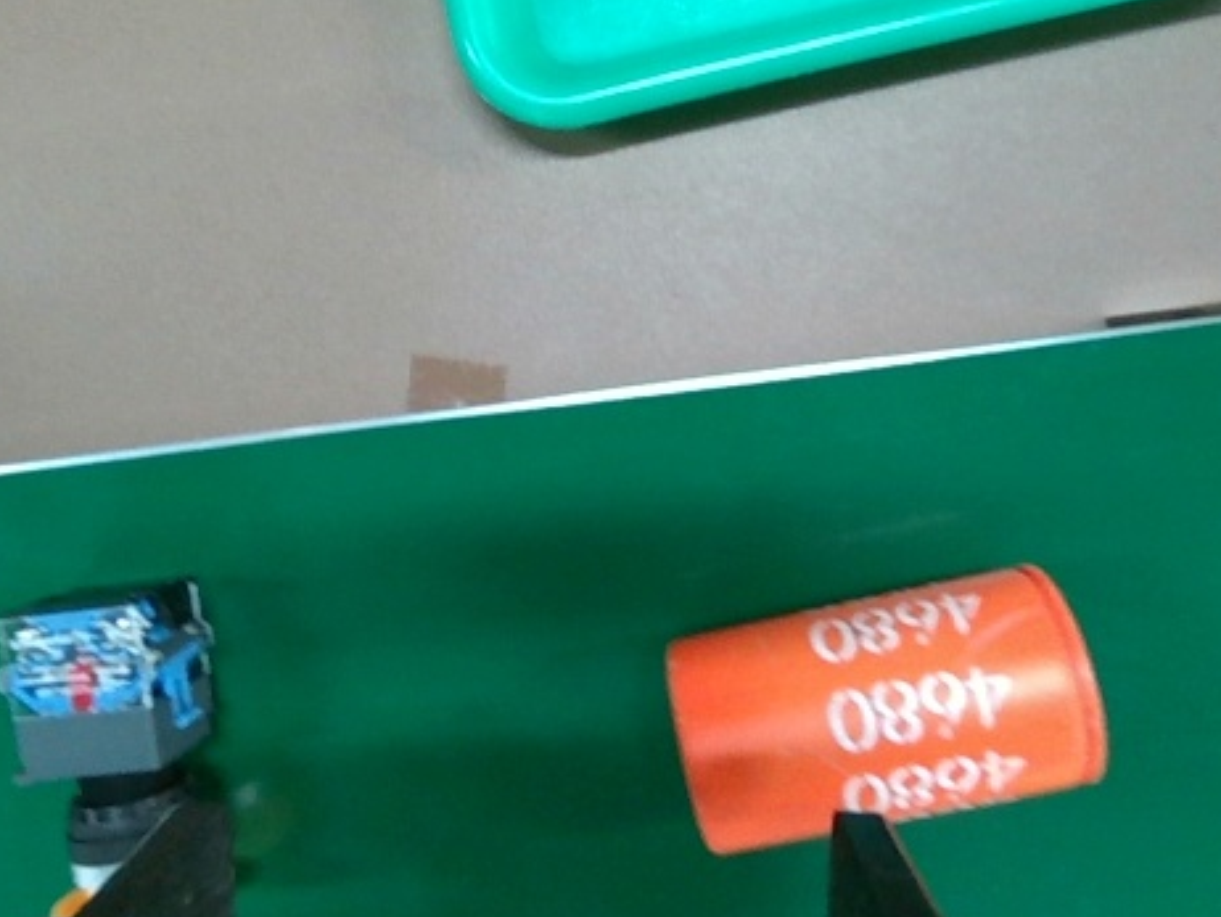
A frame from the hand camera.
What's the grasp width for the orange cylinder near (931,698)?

The width across the orange cylinder near (931,698) works out to 4.5 cm.

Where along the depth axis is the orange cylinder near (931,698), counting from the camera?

The estimated depth of the orange cylinder near (931,698) from the camera is 20.0 cm.

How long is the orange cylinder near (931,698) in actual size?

Measured end to end, the orange cylinder near (931,698) is approximately 8.1 cm.

